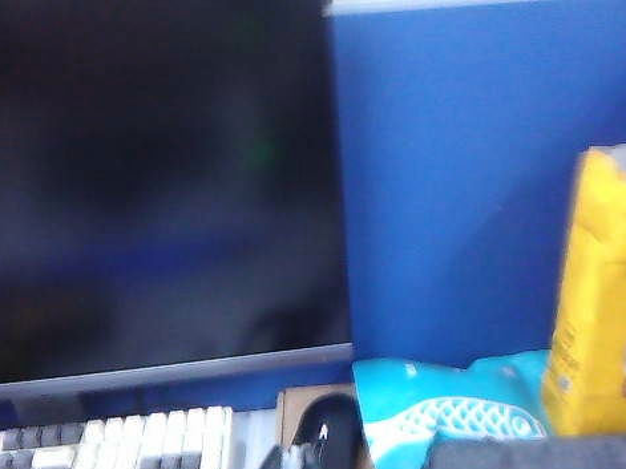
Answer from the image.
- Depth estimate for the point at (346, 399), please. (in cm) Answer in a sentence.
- In this image, the depth of the point at (346, 399) is roughly 64.1 cm.
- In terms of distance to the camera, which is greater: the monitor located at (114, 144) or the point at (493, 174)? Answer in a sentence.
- In this photo, of the monitor located at (114, 144) and the point at (493, 174), the more distant one is the point at (493, 174).
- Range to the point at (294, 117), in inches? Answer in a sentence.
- Measured from the camera, the point at (294, 117) is 16.4 in away.
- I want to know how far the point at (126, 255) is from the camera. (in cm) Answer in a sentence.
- The camera is separated from the point at (126, 255) by 45.7 cm.
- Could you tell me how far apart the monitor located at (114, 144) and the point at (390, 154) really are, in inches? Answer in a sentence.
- The vector from the monitor located at (114, 144) to the point at (390, 154) has a length of 9.9 in.
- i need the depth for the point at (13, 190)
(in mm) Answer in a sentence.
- Looking through the camera, the point at (13, 190) is about 426 mm away.
